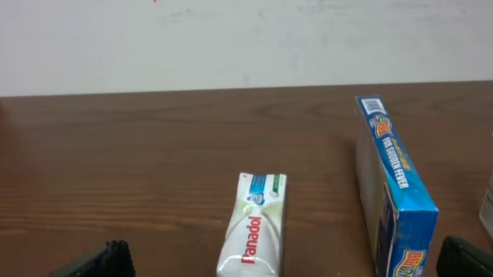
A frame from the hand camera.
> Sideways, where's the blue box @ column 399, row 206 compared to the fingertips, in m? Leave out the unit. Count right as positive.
+0.076
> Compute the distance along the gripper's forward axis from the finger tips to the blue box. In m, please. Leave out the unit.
0.089
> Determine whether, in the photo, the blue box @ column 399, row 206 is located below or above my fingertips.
above
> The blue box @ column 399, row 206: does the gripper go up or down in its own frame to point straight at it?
down
